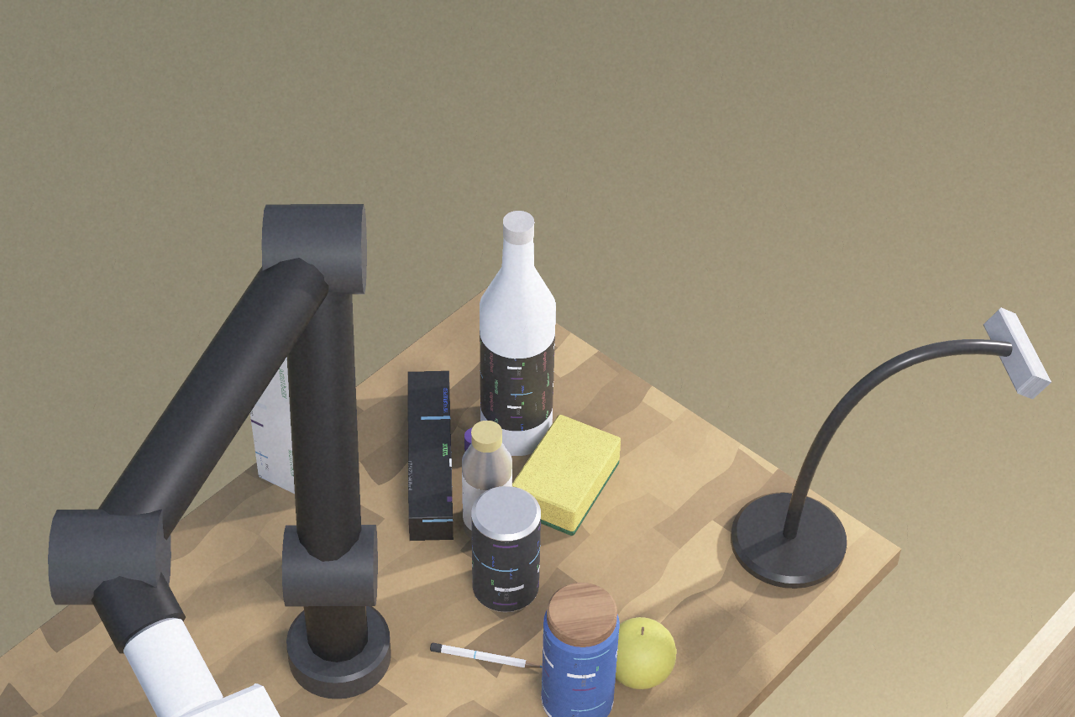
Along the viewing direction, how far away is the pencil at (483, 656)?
1.92 m
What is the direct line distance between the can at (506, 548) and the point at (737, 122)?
1.83 m
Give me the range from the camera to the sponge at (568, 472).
2.03 m
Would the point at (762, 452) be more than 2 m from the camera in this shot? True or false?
true
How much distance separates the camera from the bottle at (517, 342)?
1.97 m
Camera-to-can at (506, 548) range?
1.88 m
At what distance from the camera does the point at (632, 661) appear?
1.86 m
